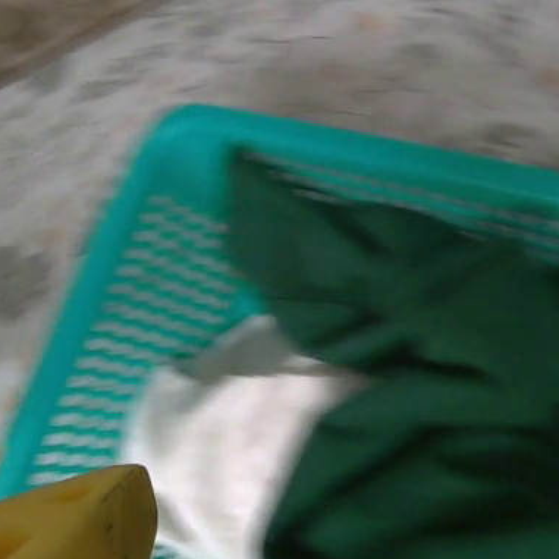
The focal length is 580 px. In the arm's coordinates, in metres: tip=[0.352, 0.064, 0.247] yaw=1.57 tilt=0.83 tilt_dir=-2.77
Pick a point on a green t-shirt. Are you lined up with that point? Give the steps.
Green t-shirt: pixel (495, 404)
Going straight down, the gripper lands at: (487, 471)
Offset right in the image ≈ 0.004 m
Offset up in the image ≈ 0.024 m
Image right, in the arm's axes = (cos(yaw), sin(yaw)) = (cos(1.57), sin(1.57)) = (0.001, 1.000)
Image up, in the arm's axes = (-sin(yaw), cos(yaw)) = (-1.000, 0.001)
Move = offset right * image right + offset up * image up = 0.004 * (0.001, 1.000) + 0.024 * (-1.000, 0.001) = (-0.024, 0.004) m
Target = tip + move = (0.352, 0.064) + (-0.024, 0.004) = (0.328, 0.068) m
Distance to move = sqrt((-0.024)^2 + 0.004^2) = 0.024 m
Lined up (within 0.02 m)? 0.024 >= 0.02, so no
